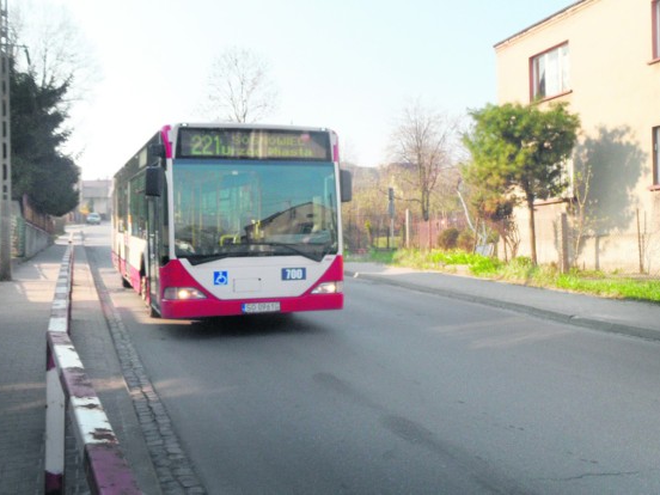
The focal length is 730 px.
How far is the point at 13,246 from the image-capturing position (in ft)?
89.6

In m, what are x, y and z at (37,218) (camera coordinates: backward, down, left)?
(-41.61, -1.67, 16.70)

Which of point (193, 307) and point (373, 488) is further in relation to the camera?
point (193, 307)

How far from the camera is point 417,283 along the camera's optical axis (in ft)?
59.7

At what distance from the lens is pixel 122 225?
677 inches

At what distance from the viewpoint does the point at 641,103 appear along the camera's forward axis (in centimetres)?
1824

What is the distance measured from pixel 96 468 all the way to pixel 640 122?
18.3m

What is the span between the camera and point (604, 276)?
1733 centimetres

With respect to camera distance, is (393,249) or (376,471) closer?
(376,471)

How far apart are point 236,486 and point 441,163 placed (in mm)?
38367

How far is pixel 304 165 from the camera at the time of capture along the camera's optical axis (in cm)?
1047

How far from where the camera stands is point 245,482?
4.58 m

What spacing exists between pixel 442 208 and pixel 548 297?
29796mm

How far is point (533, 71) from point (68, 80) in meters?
24.8

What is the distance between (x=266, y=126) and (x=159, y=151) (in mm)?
1541

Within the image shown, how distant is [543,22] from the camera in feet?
71.9

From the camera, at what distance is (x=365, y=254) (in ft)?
109

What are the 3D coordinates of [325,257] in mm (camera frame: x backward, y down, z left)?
(-10430, 146, 60)

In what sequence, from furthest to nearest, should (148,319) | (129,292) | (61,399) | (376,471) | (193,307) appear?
1. (129,292)
2. (148,319)
3. (193,307)
4. (376,471)
5. (61,399)

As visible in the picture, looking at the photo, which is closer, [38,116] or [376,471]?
[376,471]

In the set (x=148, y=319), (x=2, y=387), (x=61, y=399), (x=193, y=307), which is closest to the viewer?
(x=61, y=399)

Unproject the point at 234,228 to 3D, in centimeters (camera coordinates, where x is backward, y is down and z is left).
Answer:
(-1001, -25, 131)

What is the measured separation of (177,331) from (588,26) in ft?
49.2
